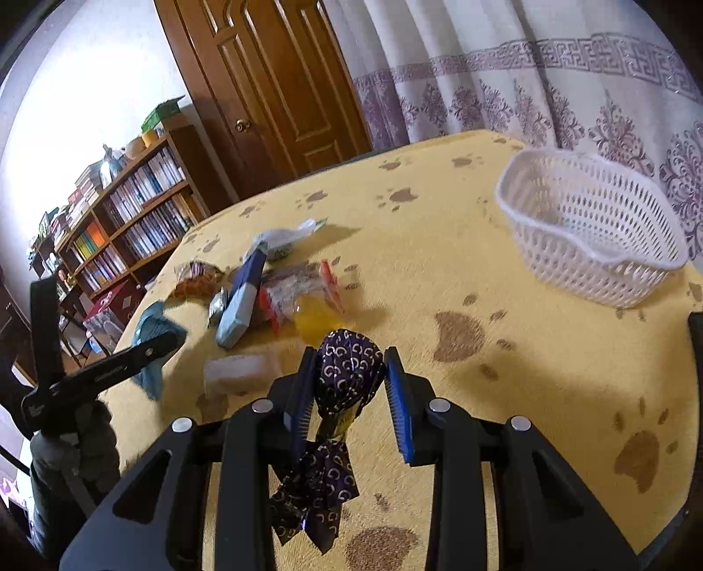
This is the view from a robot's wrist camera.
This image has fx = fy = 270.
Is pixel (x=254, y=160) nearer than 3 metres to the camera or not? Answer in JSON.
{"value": true}
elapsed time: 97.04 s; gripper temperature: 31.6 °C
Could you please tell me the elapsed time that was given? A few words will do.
97.04 s
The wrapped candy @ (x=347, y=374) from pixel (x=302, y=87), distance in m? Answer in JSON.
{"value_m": 1.375}
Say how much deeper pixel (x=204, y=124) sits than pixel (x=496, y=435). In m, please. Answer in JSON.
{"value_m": 1.018}
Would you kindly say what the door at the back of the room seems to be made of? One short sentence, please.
The door seems to be made of wood.
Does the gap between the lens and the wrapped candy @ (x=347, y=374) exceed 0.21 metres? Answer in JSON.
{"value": false}
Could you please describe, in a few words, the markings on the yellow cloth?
Brown paw prints
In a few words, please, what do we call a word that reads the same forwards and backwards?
A palindrome
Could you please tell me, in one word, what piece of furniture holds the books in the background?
Bookshelf
